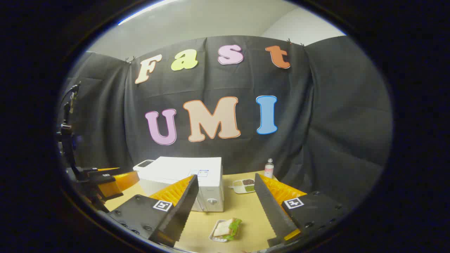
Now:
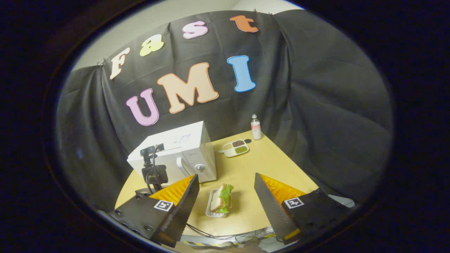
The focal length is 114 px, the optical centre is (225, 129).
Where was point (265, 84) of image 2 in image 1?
[286, 129]
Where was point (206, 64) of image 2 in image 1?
[236, 99]
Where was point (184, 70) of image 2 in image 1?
[213, 100]
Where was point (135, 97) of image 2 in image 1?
[155, 113]
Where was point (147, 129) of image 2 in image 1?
[160, 147]
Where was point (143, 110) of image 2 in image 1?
[161, 128]
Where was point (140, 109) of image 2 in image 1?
[158, 126]
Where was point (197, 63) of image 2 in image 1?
[227, 96]
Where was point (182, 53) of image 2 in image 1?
[214, 80]
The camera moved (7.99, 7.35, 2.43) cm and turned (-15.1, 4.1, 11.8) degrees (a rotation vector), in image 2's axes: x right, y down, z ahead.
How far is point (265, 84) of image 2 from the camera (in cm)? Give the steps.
Match in image 1: (286, 129)
Lens distortion: too large to triangulate
Depth ≈ 74.8 cm
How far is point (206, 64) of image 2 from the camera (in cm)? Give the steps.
Match in image 1: (236, 99)
Lens distortion: too large to triangulate
Depth ≈ 63.3 cm
